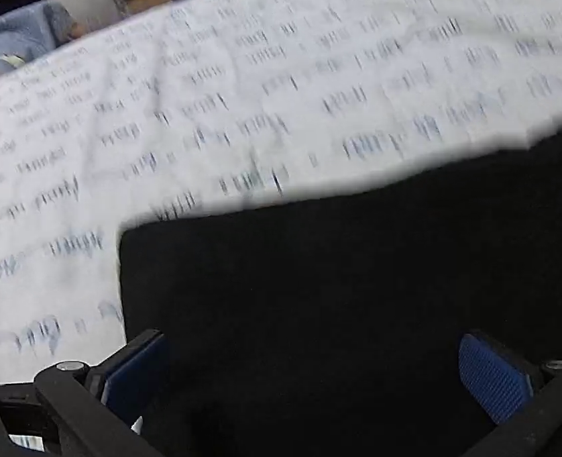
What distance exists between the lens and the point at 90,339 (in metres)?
0.233

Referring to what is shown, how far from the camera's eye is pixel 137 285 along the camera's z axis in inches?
9.25

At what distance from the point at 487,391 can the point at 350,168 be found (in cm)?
20.2

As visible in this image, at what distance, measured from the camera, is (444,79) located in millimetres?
352

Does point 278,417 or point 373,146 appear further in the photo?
point 373,146

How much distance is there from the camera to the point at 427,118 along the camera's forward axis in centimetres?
31.9

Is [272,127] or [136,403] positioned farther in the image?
[272,127]

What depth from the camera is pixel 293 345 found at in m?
0.190

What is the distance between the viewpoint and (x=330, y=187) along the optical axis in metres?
0.287

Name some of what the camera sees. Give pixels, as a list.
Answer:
- black pants (421,253)

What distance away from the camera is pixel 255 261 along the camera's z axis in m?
0.227

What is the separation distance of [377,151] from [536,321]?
160 mm

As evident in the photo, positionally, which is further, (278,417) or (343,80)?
(343,80)

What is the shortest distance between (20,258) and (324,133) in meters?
0.218

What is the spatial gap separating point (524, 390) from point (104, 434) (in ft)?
0.266

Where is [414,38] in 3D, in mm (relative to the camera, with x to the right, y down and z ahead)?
(118, -170, 417)

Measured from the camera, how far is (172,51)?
0.534 m

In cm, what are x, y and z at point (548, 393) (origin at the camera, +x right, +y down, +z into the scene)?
(4.8, 3.0, 7.8)
